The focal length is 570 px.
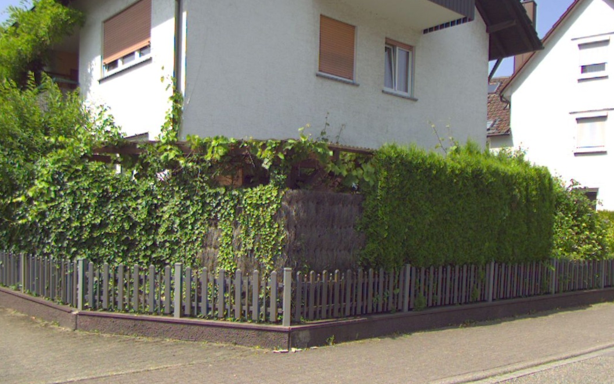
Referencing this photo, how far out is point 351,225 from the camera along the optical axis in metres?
7.98

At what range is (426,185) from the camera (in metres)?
8.68

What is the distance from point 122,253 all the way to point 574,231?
9737mm

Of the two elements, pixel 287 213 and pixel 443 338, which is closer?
pixel 287 213

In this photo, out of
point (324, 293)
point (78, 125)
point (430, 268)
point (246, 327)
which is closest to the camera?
point (246, 327)

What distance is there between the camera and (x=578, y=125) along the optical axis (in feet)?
71.1

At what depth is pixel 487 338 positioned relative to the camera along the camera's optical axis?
26.0 ft

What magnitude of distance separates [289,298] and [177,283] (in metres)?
1.47

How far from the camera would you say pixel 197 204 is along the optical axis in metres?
7.67

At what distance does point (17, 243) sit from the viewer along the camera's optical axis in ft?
31.5

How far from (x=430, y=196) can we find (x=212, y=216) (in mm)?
3329

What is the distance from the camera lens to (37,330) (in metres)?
7.16

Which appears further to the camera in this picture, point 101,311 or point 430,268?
point 430,268

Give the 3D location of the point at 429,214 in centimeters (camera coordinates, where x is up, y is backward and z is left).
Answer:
(-32, -874, -180)

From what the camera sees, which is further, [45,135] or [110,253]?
[45,135]

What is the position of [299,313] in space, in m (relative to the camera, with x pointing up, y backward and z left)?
(-1.47, -7.14, 0.10)

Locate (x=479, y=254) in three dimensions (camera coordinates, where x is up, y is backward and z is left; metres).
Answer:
(-1.00, -9.68, -2.80)

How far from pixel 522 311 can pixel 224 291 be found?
5.75 metres

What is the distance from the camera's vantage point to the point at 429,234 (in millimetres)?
8756

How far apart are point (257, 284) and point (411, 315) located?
2529 millimetres

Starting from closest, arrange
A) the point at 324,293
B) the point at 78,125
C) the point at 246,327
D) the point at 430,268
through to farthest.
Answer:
the point at 246,327
the point at 324,293
the point at 78,125
the point at 430,268

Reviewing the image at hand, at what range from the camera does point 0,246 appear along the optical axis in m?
9.90

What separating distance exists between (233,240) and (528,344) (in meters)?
4.13
